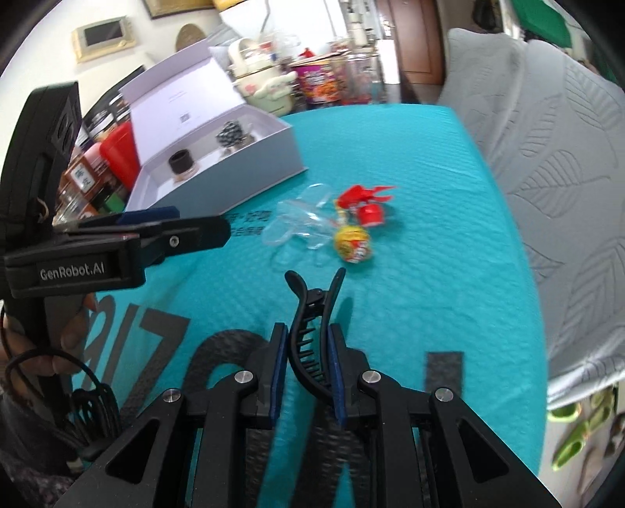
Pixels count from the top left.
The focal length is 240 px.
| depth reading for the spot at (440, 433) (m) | 0.049 |
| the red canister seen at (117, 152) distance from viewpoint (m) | 0.333 |
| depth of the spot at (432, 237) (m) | 0.164 |
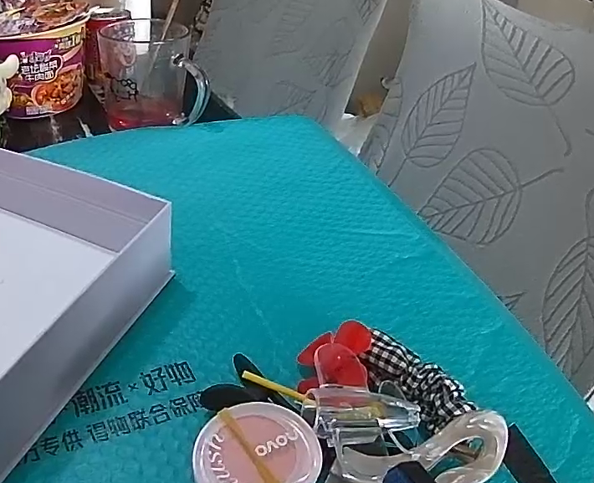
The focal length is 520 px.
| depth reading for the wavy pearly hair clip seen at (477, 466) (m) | 0.221 |
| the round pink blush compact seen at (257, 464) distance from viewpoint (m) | 0.198 |
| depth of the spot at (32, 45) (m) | 0.438 |
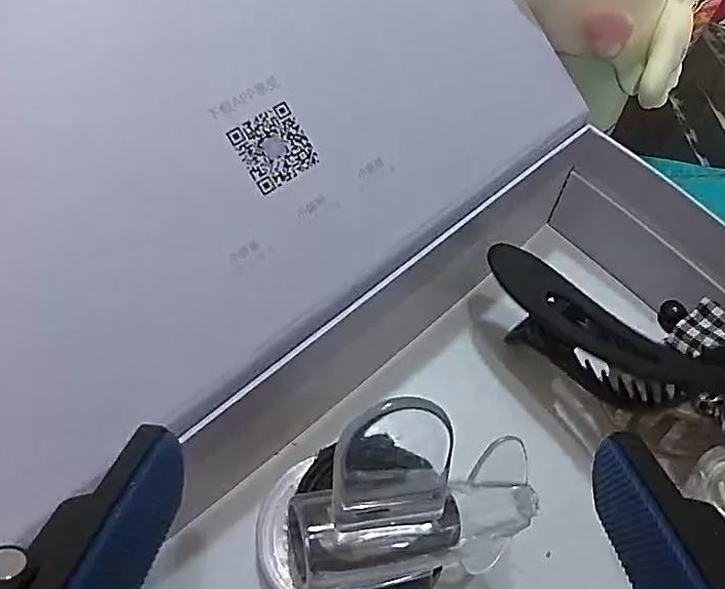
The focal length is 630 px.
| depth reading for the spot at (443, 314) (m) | 0.222 |
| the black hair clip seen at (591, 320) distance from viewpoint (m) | 0.186 |
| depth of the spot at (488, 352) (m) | 0.218 |
